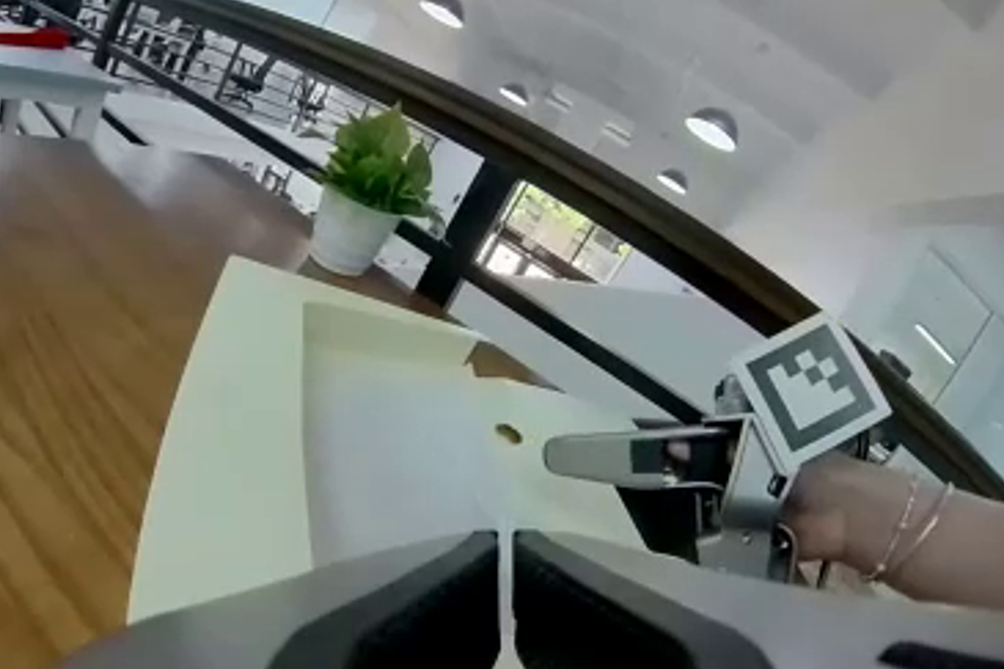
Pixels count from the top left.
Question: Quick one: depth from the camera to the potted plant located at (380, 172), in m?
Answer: 0.445 metres

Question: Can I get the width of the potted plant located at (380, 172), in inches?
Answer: 5.0 inches

